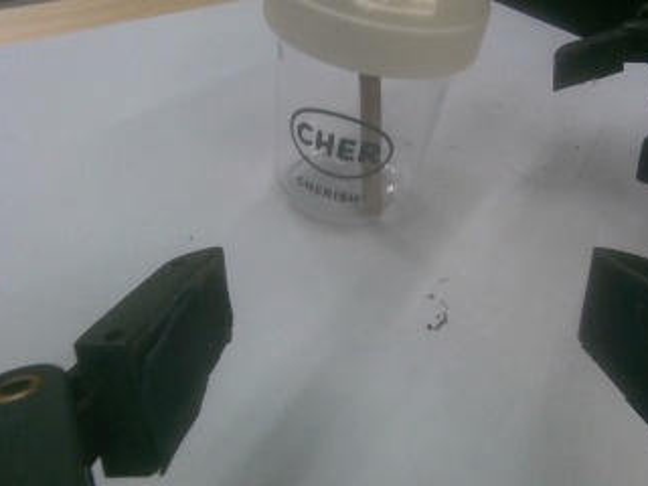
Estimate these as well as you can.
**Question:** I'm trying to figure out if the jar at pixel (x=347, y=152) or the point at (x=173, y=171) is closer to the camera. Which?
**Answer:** Should be the jar at pixel (x=347, y=152).

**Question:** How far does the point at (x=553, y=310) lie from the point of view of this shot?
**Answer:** The point at (x=553, y=310) sits about 7.7 inches away.

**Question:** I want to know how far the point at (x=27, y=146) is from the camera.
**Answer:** 9.0 inches from the camera.

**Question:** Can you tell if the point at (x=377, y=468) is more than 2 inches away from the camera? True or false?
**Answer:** True.

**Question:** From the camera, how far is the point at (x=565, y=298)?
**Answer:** I'd say 8.0 inches.

